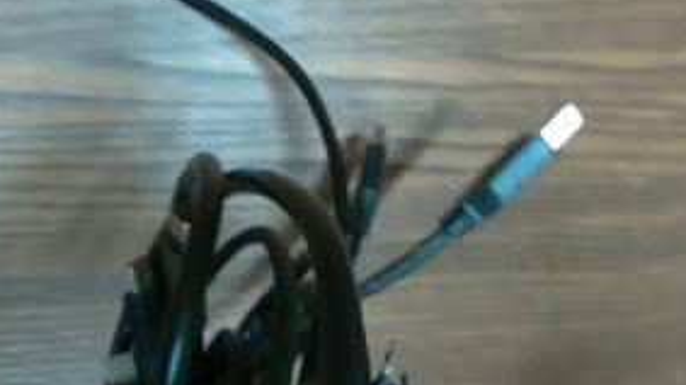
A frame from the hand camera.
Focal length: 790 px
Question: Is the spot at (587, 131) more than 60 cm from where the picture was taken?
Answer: no

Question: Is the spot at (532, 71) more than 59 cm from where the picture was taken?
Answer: no

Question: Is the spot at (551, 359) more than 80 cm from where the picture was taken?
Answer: no

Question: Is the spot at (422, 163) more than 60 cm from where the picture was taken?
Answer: no

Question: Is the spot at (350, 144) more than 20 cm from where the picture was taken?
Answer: yes

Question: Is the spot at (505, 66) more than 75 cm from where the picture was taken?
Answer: no

